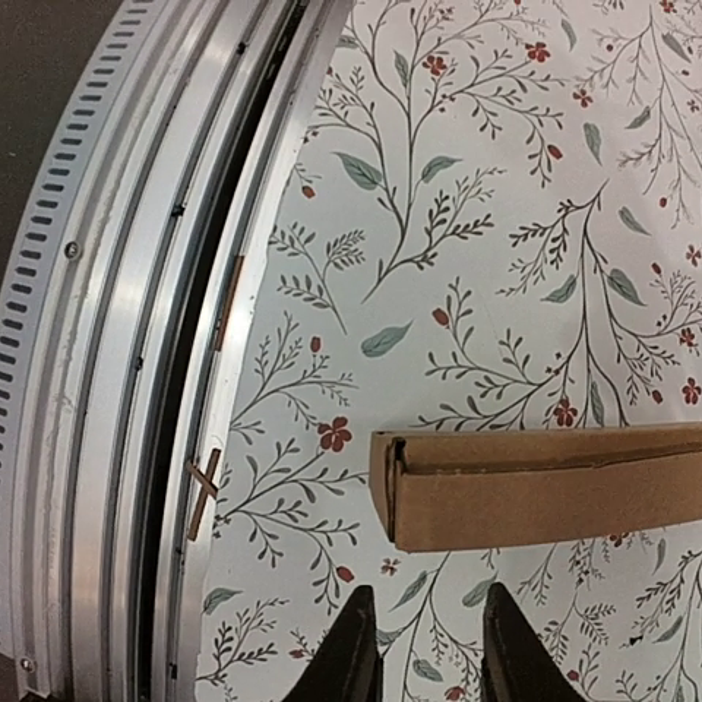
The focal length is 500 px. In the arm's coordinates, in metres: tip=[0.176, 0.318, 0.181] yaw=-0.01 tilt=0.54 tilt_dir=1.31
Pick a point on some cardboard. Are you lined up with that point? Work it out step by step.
Cardboard: pixel (511, 489)
Spot straight below the gripper: (410, 557)
Error right in the image: about 0.025 m
Error up in the image: about 0.018 m
Image right, in the arm's axes = (cos(yaw), sin(yaw)) = (cos(-0.01), sin(-0.01)) = (1.000, -0.010)
Image up, in the arm's axes = (-sin(yaw), cos(yaw)) = (0.010, 1.000)
Move = error right * image right + error up * image up = 0.025 * (1.000, -0.010) + 0.018 * (0.010, 1.000) = (0.025, 0.018) m
Goal = tip + move = (0.176, 0.318) + (0.025, 0.018) = (0.201, 0.336) m
Distance to move = sqrt(0.025^2 + 0.018^2) = 0.031 m
Lined up (within 0.02 m)? 0.031 >= 0.02, so no
